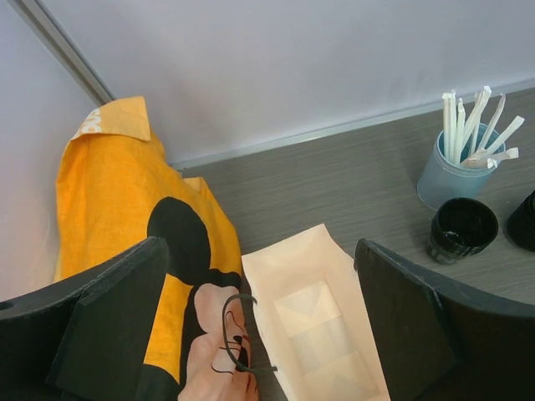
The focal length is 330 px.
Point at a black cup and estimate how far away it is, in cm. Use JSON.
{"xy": [465, 225], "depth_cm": 56.6}
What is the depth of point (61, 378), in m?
0.071
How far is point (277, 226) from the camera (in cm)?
71.2
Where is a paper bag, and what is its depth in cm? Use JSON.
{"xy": [311, 317], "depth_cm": 61.2}
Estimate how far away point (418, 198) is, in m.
0.686
